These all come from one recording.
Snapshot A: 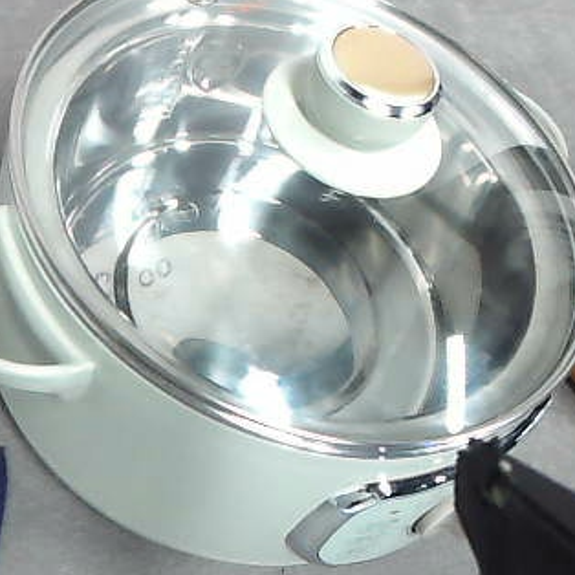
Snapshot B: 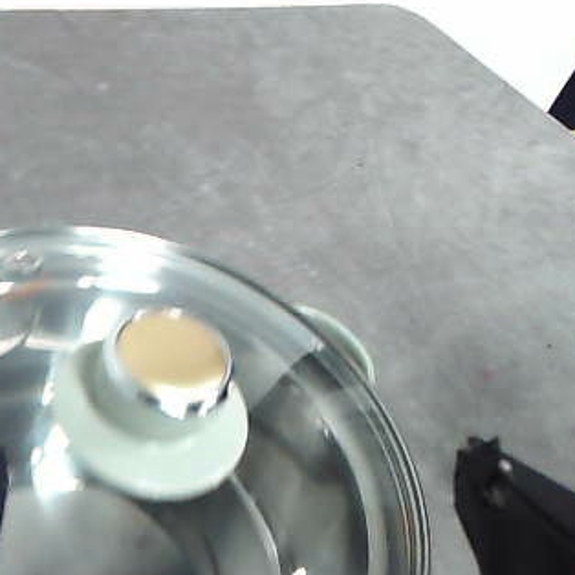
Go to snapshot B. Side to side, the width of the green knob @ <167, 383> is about 6 centimetres.
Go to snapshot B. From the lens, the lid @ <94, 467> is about 27 centimetres away.
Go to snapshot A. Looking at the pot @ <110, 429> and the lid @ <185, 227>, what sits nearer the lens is the pot.
